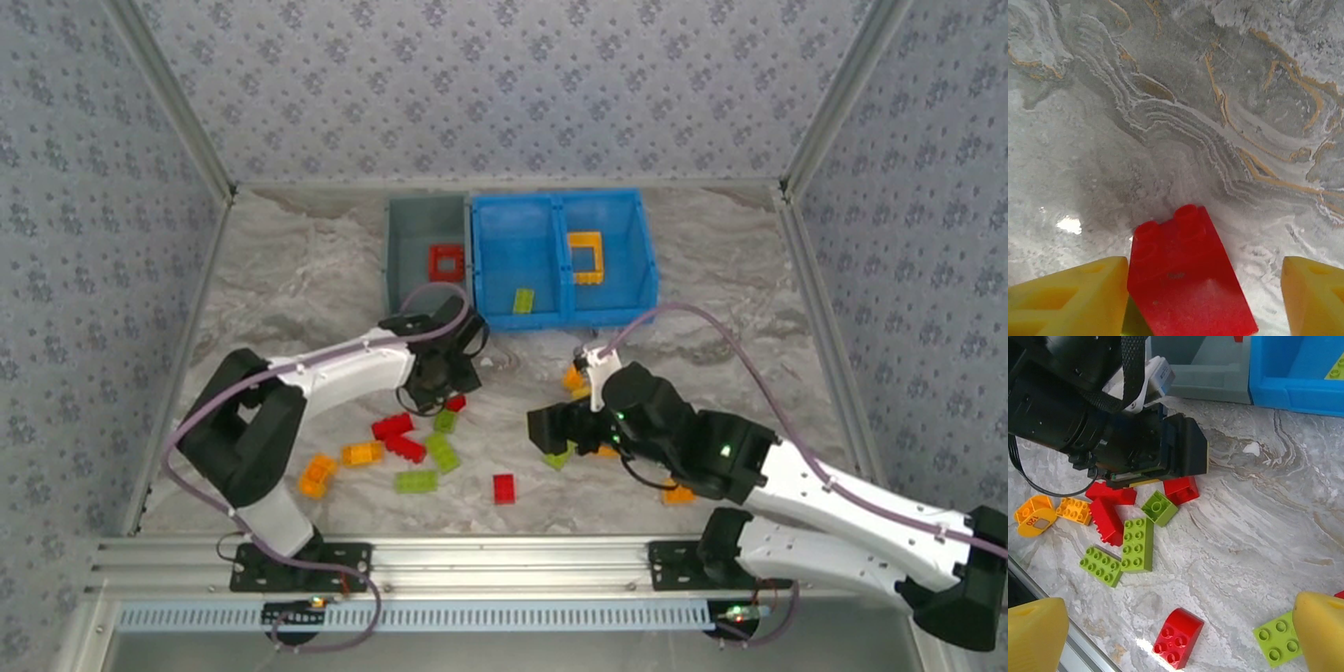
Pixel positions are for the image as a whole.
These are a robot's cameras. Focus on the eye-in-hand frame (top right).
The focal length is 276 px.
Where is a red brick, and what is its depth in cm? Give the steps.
Location: (1183, 273)
Edge pixels: (1136, 305), (1230, 264)
Size in the image = √((1230 − 1136)² + (305 − 264)²) = 103 px
Real size ≈ 3.1 cm
Distance = focal length × real size / size in the image = 276 × 3.1 / 103 = 8.3 cm
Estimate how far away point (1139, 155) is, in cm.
10.3
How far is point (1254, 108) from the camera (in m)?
0.105
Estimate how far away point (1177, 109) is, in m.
0.101
